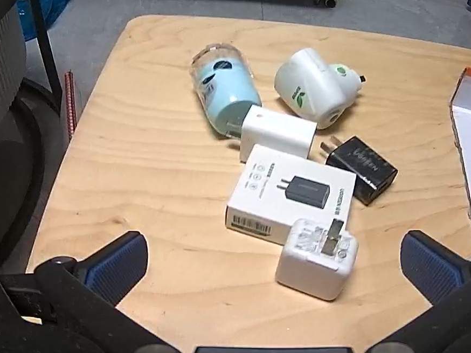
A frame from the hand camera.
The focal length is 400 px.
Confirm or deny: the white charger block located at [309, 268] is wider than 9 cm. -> No.
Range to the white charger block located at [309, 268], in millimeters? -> 194 mm.
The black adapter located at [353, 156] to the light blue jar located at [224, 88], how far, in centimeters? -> 9.8 cm.
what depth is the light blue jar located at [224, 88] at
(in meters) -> 0.268 m.
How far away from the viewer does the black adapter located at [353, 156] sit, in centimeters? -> 26.5 cm.
